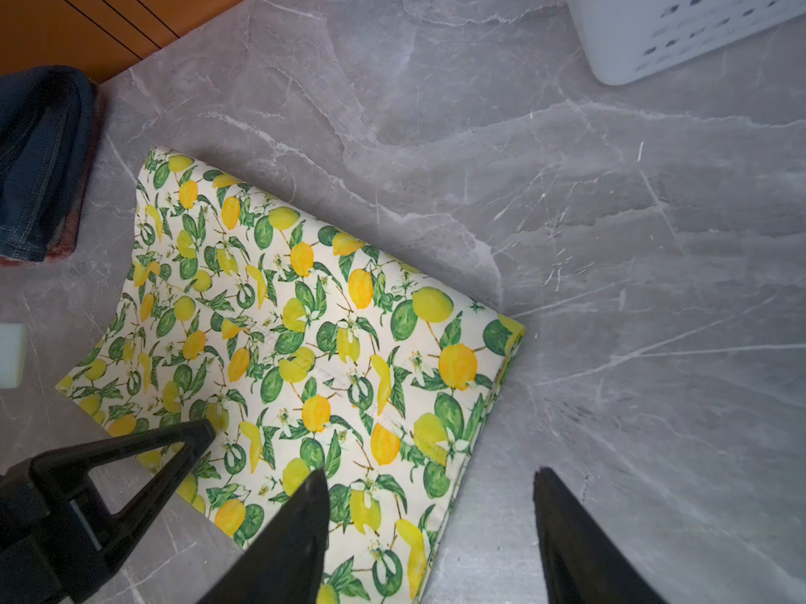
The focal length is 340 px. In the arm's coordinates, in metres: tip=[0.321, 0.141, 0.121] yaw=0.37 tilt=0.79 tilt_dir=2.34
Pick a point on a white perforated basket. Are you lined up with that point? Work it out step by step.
White perforated basket: at (639, 36)
Where the gripper would land if it went straight down: (498, 433)
Error right in the picture: about 0.085 m
Error up in the picture: about 0.173 m
Picture right, in the arm's axes = (cos(yaw), sin(yaw)) = (cos(0.37), sin(0.37)) = (0.932, 0.362)
Picture up, in the arm's axes = (-sin(yaw), cos(yaw)) = (-0.362, 0.932)
Move = error right * picture right + error up * picture up = 0.085 * (0.932, 0.362) + 0.173 * (-0.362, 0.932) = (0.017, 0.192) m
Target = tip + move = (0.321, 0.141) + (0.017, 0.192) = (0.338, 0.333) m
Distance to move = sqrt(0.017^2 + 0.192^2) = 0.193 m
Lined up (within 0.02 m)? 0.193 >= 0.02, so no
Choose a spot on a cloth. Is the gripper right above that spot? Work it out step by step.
Cloth: at (276, 330)
Where the gripper would land if it went straight down: (498, 433)
Error right in the picture: about -0.158 m
Error up in the picture: about 0.063 m
Picture right, in the arm's axes = (cos(yaw), sin(yaw)) = (cos(0.37), sin(0.37)) = (0.932, 0.362)
Picture up, in the arm's axes = (-sin(yaw), cos(yaw)) = (-0.362, 0.932)
Move = error right * picture right + error up * picture up = -0.158 * (0.932, 0.362) + 0.063 * (-0.362, 0.932) = (-0.170, 0.002) m
Target = tip + move = (0.321, 0.141) + (-0.170, 0.002) = (0.151, 0.143) m
Distance to move = sqrt((-0.170)^2 + 0.002^2) = 0.170 m
Lined up (within 0.02 m)? 0.170 >= 0.02, so no
